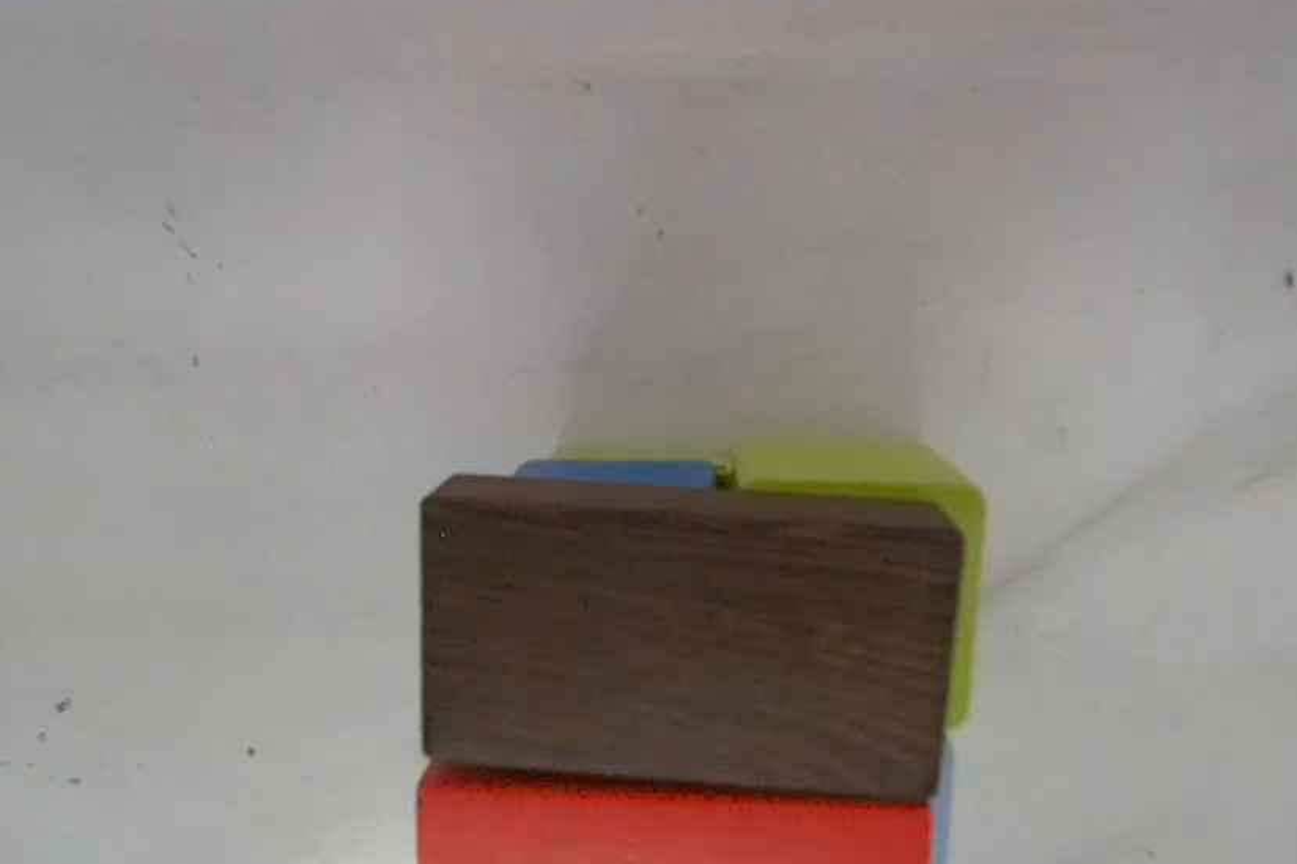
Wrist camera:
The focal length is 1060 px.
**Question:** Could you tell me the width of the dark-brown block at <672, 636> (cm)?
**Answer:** Best guess: 3.2 centimetres.

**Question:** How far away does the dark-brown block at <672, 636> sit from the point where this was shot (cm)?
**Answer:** Roughly 11.8 centimetres.

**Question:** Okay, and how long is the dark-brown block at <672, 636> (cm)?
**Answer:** close to 5.9 centimetres

